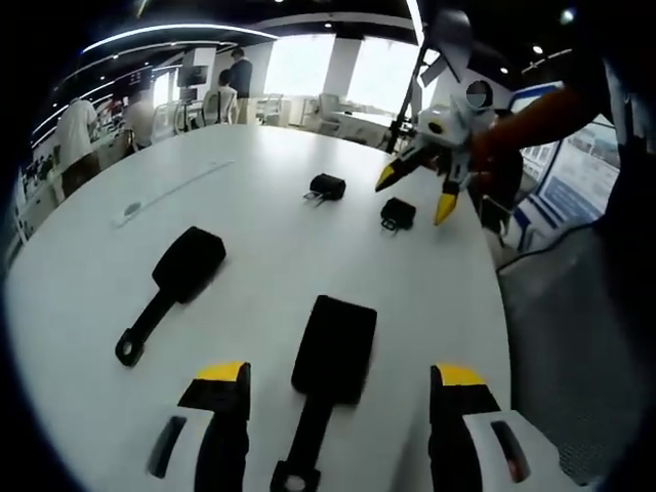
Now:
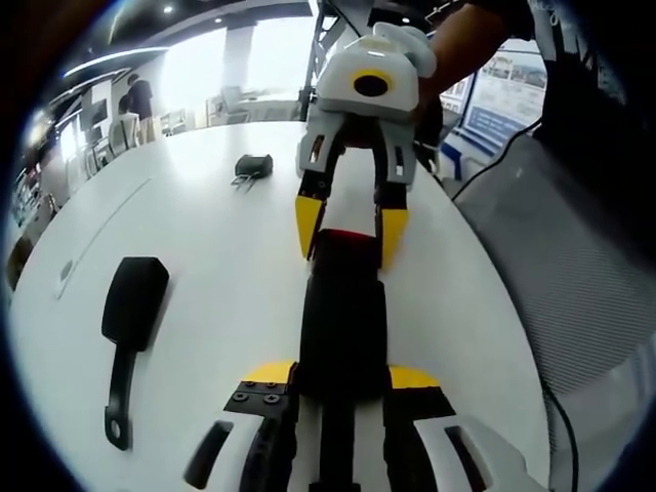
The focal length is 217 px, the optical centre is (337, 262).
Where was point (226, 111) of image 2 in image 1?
[321, 116]
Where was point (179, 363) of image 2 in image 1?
[209, 323]
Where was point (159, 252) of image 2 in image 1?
[224, 233]
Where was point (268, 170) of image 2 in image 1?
[339, 194]
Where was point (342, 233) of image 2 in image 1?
moved
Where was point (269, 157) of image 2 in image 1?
[343, 183]
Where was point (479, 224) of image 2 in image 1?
[512, 301]
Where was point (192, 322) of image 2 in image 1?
[232, 297]
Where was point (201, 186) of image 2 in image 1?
[278, 186]
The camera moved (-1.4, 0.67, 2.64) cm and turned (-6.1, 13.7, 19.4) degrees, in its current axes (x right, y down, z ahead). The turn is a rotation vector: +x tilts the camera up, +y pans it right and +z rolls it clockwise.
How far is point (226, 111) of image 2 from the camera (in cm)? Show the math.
In image 1: (321, 116)
Lens distortion: too large to triangulate
Depth by eye ≈ 155.2 cm
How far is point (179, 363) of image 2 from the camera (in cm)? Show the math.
In image 1: (209, 323)
Lens distortion: too large to triangulate
Depth by eye ≈ 10.8 cm
